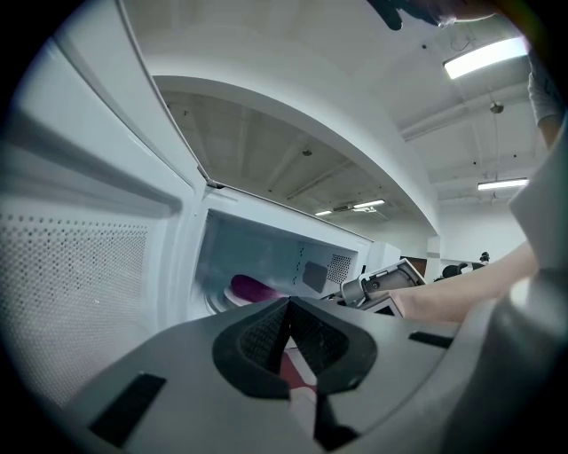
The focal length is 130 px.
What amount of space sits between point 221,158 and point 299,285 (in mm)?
4248

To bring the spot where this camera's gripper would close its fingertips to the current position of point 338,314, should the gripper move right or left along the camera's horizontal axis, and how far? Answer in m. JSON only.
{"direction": "right", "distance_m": 0.024}

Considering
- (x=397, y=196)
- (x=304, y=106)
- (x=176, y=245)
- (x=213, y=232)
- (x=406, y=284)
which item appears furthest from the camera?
(x=397, y=196)

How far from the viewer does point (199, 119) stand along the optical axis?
81.55 inches

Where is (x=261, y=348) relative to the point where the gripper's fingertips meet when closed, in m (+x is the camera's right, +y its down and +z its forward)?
(-0.023, 0.018, -0.047)

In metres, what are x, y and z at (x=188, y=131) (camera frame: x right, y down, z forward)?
(-2.373, -2.373, 2.403)

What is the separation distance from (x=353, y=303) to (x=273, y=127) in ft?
9.508

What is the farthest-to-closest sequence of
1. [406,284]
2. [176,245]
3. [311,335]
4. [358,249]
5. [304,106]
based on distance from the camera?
1. [304,106]
2. [358,249]
3. [406,284]
4. [176,245]
5. [311,335]

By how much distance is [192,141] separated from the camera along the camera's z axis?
2759 mm

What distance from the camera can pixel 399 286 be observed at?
0.144 m

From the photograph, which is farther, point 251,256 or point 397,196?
point 397,196

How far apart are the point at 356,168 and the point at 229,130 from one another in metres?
2.932

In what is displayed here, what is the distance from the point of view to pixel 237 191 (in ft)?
0.522

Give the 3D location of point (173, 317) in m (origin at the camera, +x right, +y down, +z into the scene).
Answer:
(-0.122, 0.097, 0.103)

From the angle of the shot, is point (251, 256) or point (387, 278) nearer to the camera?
point (387, 278)

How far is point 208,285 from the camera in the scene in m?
0.294

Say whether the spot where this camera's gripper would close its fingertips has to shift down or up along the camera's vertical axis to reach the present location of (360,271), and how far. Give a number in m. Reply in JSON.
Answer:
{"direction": "down", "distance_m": 0.038}

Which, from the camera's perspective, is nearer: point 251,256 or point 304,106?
point 251,256

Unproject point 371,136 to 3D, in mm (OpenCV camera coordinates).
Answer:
(1109, -1200, 1368)

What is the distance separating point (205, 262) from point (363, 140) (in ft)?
6.198

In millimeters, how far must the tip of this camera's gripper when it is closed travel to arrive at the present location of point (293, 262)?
369

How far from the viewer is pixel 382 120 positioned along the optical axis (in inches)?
59.27

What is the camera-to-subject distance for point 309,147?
2501 millimetres

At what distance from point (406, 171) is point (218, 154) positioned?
4.402 metres

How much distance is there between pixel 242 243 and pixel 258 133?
2.873 m

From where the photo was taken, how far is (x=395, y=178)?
155.5 centimetres

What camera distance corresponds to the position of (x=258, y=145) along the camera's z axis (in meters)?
2.769
